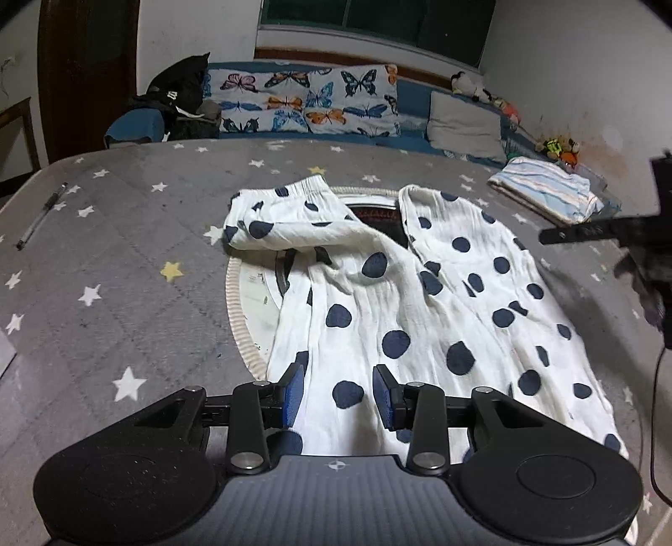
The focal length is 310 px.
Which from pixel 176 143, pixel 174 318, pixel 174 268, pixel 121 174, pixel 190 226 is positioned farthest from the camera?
pixel 176 143

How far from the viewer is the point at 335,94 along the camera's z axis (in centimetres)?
143.4

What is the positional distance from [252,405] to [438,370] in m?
0.113

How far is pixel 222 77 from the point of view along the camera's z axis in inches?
49.36

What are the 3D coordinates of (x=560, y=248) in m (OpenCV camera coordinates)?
(0.329, -0.071, 0.375)

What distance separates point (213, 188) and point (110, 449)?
32.4cm

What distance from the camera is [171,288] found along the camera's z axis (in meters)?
0.208

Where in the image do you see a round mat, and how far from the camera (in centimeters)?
[240, 311], 20.2 centimeters

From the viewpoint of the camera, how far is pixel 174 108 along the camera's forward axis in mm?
1009

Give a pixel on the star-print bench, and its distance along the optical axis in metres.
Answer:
(126,260), 0.219 metres

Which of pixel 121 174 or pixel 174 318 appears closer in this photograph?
pixel 174 318

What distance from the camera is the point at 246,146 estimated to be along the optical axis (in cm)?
42.3

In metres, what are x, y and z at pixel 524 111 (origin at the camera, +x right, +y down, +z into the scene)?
(1.403, -1.395, 1.731)

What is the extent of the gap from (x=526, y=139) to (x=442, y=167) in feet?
6.066

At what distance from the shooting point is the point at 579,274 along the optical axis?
0.334 m

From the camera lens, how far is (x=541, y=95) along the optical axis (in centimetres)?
152.9

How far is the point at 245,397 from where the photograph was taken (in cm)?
9.1

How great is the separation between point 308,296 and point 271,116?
1480mm

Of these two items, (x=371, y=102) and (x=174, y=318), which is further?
(x=371, y=102)
